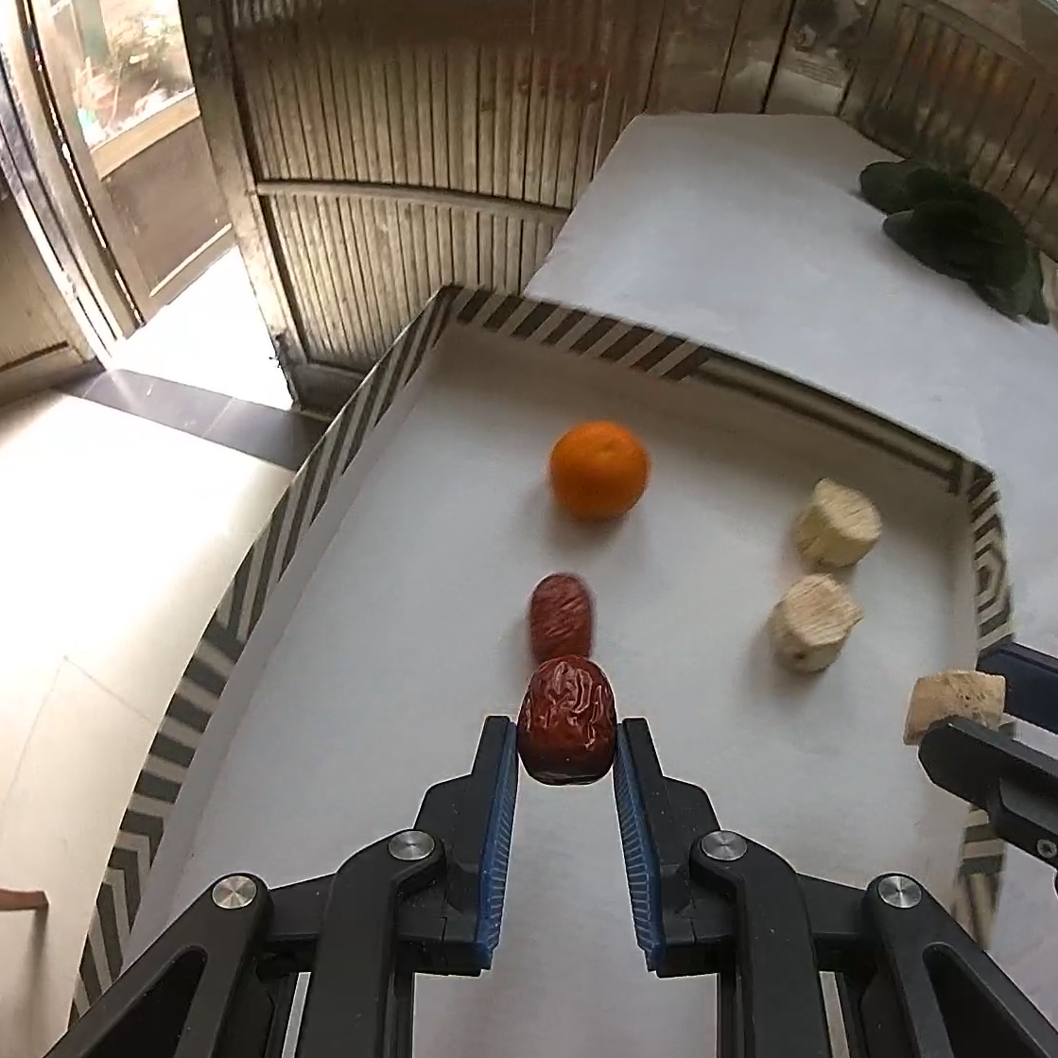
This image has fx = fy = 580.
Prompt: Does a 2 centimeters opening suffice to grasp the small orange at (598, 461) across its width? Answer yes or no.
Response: no

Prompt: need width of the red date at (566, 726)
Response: 2.0 centimeters

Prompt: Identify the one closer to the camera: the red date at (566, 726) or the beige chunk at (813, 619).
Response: the red date

